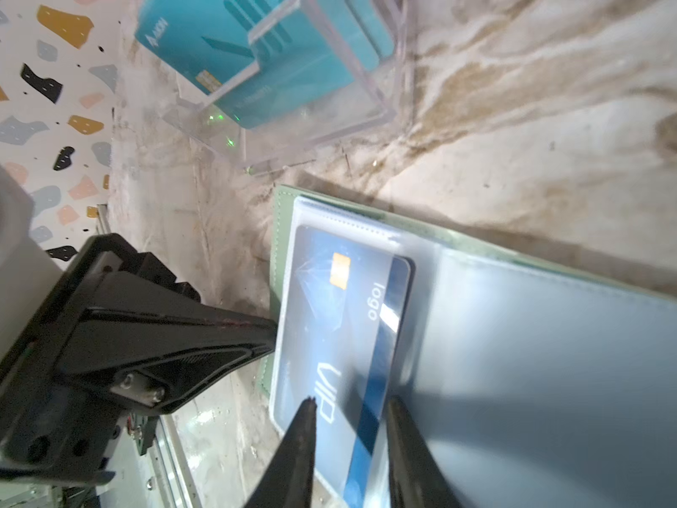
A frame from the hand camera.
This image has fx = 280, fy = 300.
Q1. For the log: distance between the spot at (x=509, y=92) and the spot at (x=135, y=149), in centimetres?
A1. About 40.0 centimeters

Q2. How much distance lies between the spot at (x=457, y=167) and the spot at (x=57, y=203), point to point, in centimetres?
A2. About 66.0 centimeters

Q3. Is the spot at (x=86, y=218) or is the spot at (x=509, y=92) the farther one from the camera?
A3. The spot at (x=86, y=218)

Q4. Is the spot at (x=567, y=396) or is the spot at (x=135, y=149) the farther one from the camera?
A4. The spot at (x=135, y=149)

Q5. How much more remote from the camera is the spot at (x=57, y=203) than the spot at (x=287, y=194), in centimetres?
A5. About 36.5 centimeters

Q6. What distance is the spot at (x=457, y=167) from the camera at, in centimetres?
A6. About 8.4 centimeters

Q7. In three-dimensional space, how far apart are the spot at (x=287, y=194) and the spot at (x=567, y=396), in centimetres?
A7. About 12.1 centimeters

